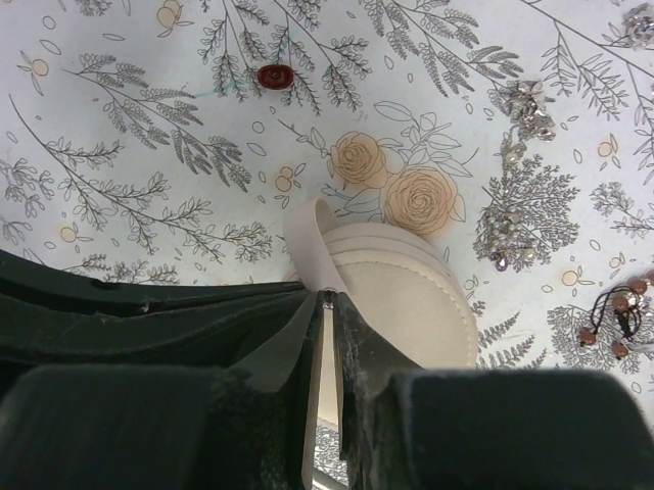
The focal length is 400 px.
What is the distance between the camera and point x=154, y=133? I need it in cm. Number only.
21.4
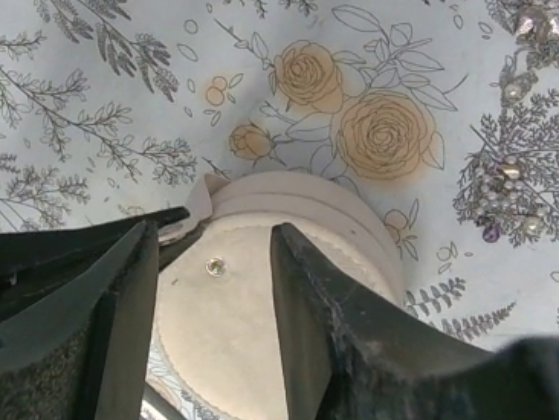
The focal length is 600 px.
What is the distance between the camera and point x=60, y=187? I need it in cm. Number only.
29.7
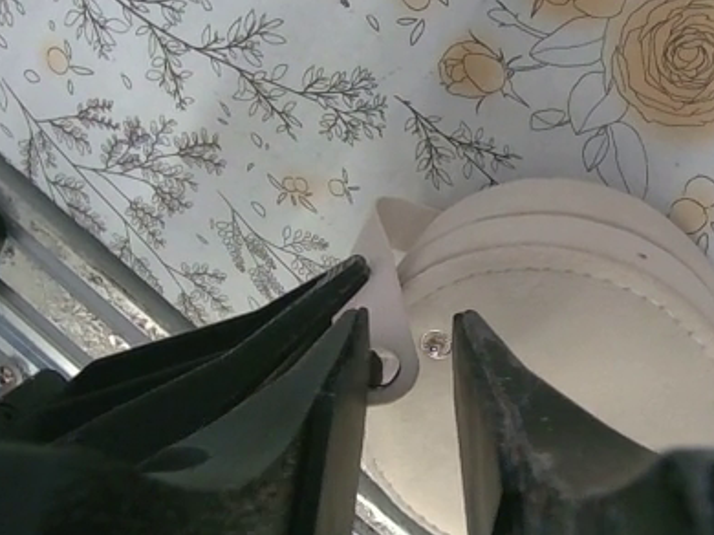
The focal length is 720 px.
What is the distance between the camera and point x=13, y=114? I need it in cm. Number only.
26.6
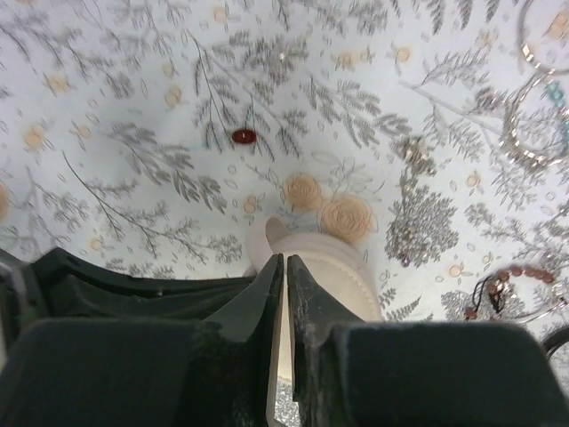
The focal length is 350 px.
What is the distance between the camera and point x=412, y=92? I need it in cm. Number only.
25.4
